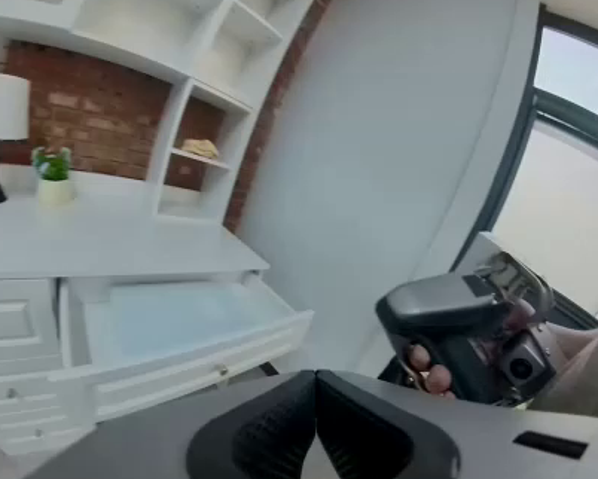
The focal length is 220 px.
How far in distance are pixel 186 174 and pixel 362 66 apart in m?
1.008

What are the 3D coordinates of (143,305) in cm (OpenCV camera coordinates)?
(-38.5, 15.5, 48.0)

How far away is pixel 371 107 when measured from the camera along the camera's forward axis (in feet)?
2.904

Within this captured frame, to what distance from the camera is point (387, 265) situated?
805 mm

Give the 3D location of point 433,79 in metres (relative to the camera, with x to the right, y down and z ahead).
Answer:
(0.520, -0.654, 0.718)

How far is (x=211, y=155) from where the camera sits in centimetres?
85.7

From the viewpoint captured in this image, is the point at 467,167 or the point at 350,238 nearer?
the point at 467,167

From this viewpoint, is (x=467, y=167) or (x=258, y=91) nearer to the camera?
(x=467, y=167)

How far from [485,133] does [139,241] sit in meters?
1.166

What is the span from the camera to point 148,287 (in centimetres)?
54.3

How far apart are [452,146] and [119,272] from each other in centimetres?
106.9

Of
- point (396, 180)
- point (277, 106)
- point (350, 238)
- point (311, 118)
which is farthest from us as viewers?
point (277, 106)

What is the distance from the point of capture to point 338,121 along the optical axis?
98.6cm

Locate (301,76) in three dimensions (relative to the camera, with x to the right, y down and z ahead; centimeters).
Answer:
(0.2, -93.9, 116.0)

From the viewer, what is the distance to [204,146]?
83.3 cm

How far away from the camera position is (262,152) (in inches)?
51.23

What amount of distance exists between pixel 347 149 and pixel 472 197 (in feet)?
1.775

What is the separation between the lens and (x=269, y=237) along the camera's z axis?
1.212m

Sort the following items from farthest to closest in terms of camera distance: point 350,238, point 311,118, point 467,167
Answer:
point 311,118 > point 350,238 > point 467,167

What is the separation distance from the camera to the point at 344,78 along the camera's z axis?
98.1 centimetres

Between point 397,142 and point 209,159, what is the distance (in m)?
0.741

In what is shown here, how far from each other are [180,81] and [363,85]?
2.514 feet

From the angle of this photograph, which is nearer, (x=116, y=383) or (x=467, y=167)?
(x=116, y=383)
